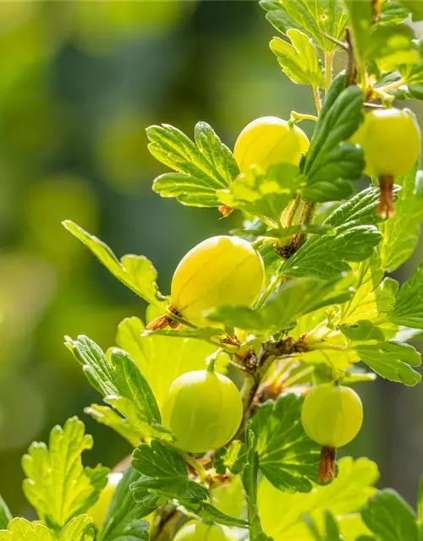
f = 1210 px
Which is nearer to the camera, would you say: the lobed leaf at (x=282, y=305) or point (x=410, y=309)?
Answer: lobed leaf at (x=282, y=305)
depth of the ripe yellow gooseberry at (x=216, y=277)
(Unit: centimetres) Digits only.
Answer: 23.3
So how far away from us is point (x=210, y=194) in this picture (centimetres)? Digits only.
Answer: 24.8
